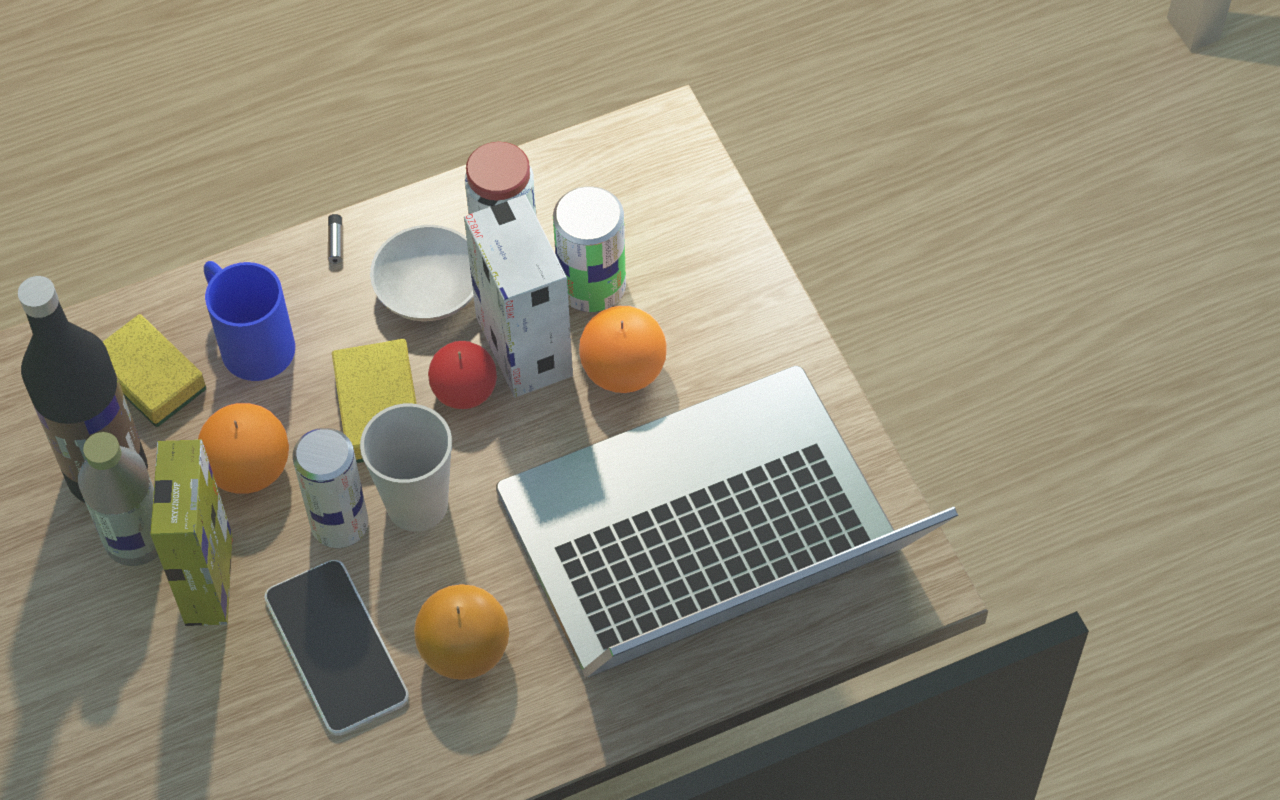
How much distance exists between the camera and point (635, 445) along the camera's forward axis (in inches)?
91.65

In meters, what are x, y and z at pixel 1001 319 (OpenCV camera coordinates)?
(0.458, -0.102, 3.200)

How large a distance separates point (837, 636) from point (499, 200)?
1.720 ft

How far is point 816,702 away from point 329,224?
0.87 meters

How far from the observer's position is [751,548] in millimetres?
2271

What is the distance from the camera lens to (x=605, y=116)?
2.54 m

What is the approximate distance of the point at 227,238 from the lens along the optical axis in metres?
3.28

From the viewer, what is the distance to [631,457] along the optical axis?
232.1 centimetres

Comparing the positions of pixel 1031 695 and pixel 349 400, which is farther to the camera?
pixel 349 400

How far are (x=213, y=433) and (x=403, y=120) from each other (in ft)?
3.86

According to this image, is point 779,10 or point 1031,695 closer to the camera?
point 1031,695

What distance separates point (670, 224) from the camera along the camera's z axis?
8.102ft

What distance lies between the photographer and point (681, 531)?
2.28 meters

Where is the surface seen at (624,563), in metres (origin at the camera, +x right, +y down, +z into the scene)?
(-0.014, 0.147, 2.264)

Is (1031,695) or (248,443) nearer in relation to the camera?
(1031,695)

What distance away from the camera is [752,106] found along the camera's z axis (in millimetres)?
3379

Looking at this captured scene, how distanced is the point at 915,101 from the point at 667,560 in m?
1.29
